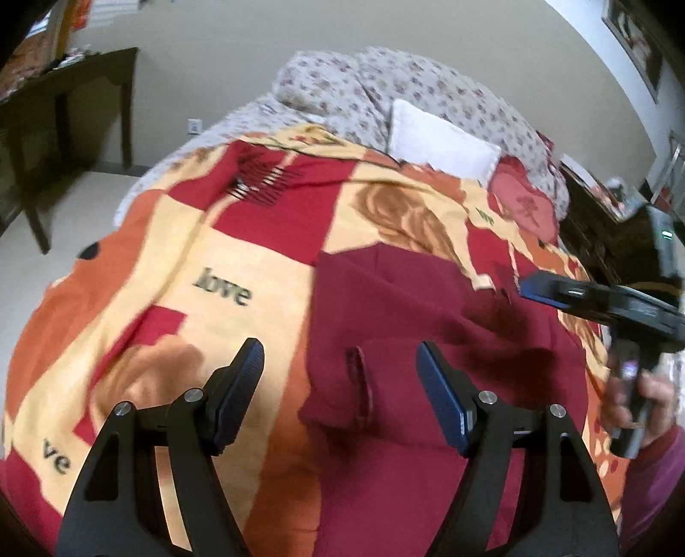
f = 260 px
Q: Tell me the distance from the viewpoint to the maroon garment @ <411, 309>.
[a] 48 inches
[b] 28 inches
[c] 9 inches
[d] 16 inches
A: [c]
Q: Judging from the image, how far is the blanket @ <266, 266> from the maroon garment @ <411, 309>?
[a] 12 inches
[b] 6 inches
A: [b]
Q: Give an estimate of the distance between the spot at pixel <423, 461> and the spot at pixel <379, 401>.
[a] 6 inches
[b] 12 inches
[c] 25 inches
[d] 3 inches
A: [d]
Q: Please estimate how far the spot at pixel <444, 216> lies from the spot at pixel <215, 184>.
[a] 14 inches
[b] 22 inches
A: [a]
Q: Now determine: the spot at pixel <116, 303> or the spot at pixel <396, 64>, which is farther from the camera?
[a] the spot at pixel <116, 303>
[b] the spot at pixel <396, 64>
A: [b]
